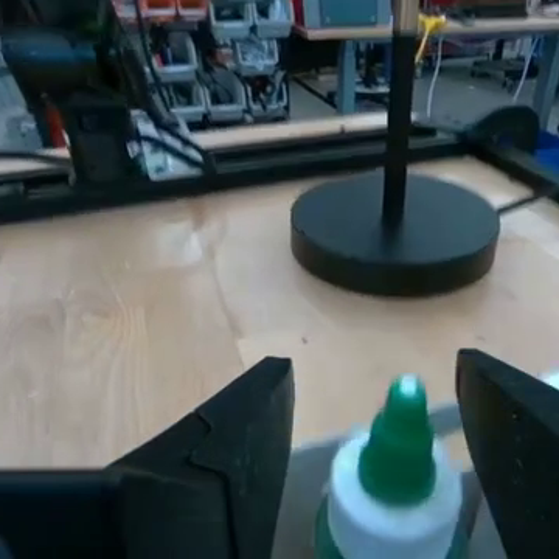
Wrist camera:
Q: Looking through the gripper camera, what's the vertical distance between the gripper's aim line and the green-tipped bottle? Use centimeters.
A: Down: 0.3 centimeters.
